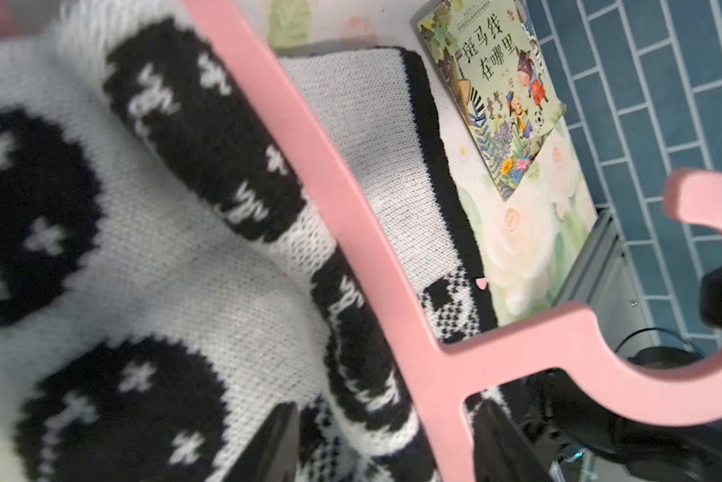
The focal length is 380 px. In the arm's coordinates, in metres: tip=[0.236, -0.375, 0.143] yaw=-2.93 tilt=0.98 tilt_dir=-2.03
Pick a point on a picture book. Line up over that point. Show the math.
Picture book: pixel (483, 47)
Where the gripper would land: (264, 367)
Gap right in the picture ~ 0.244 m
Gap up in the picture ~ 0.251 m
Picture right, in the arm's axes = (cos(yaw), sin(yaw)) = (cos(-2.93), sin(-2.93)) = (-0.978, -0.210)
Picture up, in the arm's axes = (-sin(yaw), cos(yaw)) = (0.210, -0.978)
Move = gap right * picture right + gap up * picture up = 0.244 * (-0.978, -0.210) + 0.251 * (0.210, -0.978) = (-0.186, -0.297) m
New position = tip + move = (0.236, -0.375) + (-0.186, -0.297) = (0.050, -0.672) m
Length of the move = sqrt((-0.186)**2 + (-0.297)**2) = 0.350 m
Lined up already (within 0.02 m)? 0.350 >= 0.02, so no
